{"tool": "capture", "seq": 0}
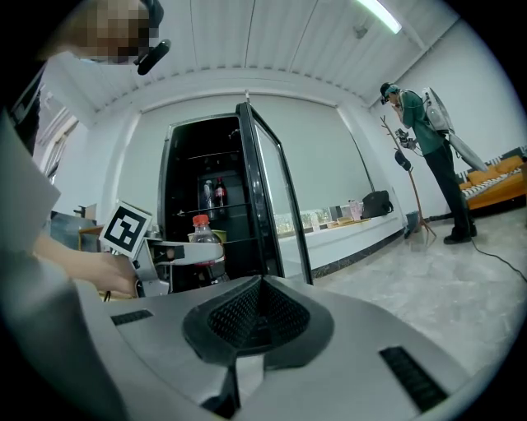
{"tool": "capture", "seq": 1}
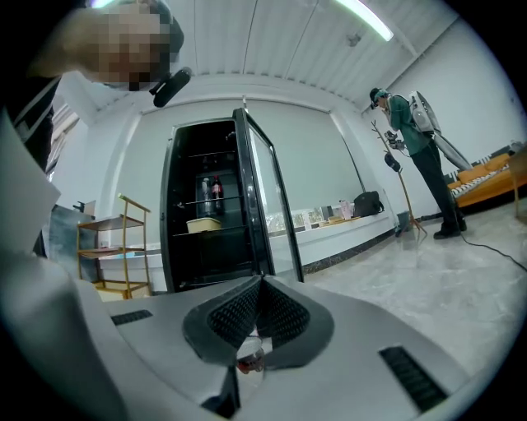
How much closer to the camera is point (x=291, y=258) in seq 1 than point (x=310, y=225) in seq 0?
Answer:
63 cm.
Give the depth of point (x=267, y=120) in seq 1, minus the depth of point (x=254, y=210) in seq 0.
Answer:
119 cm.
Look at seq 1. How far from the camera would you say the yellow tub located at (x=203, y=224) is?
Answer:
45 cm.
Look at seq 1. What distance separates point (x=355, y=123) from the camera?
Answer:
181 cm.
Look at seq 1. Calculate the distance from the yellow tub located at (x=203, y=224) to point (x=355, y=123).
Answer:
302 cm.
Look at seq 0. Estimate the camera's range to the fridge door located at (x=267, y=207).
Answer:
36 cm.
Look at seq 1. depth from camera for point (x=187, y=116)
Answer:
132 cm.
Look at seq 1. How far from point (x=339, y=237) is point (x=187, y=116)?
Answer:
244 cm.
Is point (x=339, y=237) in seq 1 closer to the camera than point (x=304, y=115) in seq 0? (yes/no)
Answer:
Yes.
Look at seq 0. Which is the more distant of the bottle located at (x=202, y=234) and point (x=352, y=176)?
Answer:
Point (x=352, y=176).
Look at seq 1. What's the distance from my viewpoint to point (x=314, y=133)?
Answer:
170 cm.
